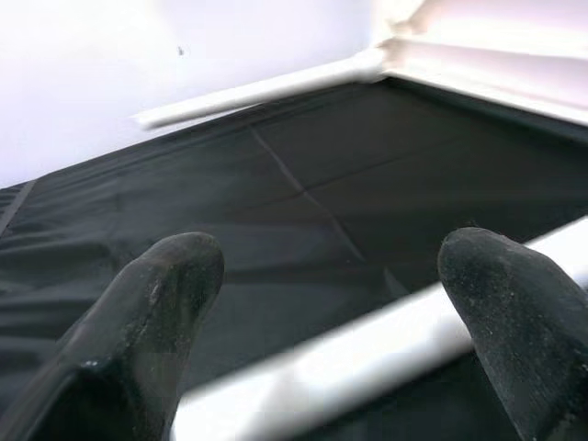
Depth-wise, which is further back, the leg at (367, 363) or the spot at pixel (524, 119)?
Probably the spot at pixel (524, 119).
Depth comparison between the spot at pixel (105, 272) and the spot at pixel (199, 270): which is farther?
The spot at pixel (105, 272) is further away.
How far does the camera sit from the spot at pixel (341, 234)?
Roughly 29.8 cm from the viewpoint.
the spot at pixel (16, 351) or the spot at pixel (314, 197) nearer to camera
The nearer one is the spot at pixel (16, 351).
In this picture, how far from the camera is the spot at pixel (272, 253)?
About 29.4 cm.
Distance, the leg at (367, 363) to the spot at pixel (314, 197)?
roughly 19.4 cm
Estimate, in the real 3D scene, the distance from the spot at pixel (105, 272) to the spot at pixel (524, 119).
Approximately 44.1 cm.
